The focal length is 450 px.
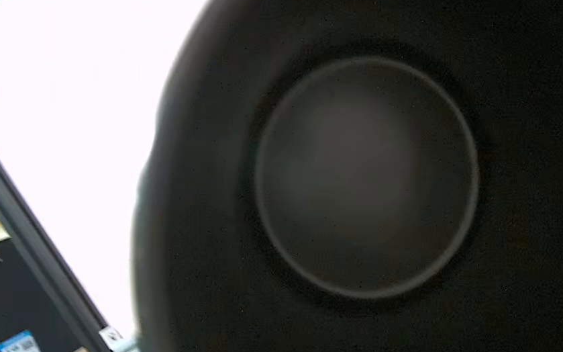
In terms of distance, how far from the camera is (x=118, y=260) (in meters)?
0.80

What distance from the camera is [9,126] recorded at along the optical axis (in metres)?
0.82

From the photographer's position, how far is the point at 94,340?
2.562ft

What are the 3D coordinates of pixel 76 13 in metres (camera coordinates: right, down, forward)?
(-0.279, -0.222, 0.797)

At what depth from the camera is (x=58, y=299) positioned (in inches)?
30.99

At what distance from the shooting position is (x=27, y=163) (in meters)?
0.82

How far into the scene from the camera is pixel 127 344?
784 mm

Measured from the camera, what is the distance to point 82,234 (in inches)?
31.93

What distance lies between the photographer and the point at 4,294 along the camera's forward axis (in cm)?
91.7

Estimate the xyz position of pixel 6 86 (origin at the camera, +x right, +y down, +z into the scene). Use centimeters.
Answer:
(-37.8, -11.9, 82.2)

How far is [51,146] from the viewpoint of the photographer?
81.4 cm
